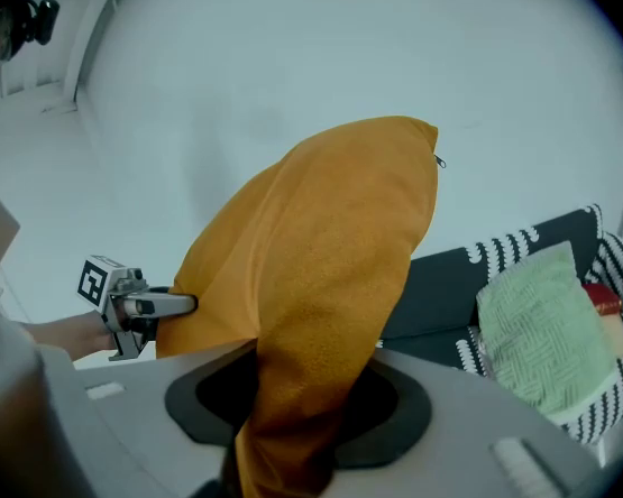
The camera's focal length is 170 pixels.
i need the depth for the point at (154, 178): Around 689 mm
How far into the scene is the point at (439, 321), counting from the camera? Around 604 mm
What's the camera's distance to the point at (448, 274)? Around 570 mm
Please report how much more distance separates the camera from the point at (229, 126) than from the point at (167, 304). Around 348 mm
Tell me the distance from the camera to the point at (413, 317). Around 642 mm
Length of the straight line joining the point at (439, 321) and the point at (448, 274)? Around 215 mm
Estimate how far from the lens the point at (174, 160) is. Around 627 mm
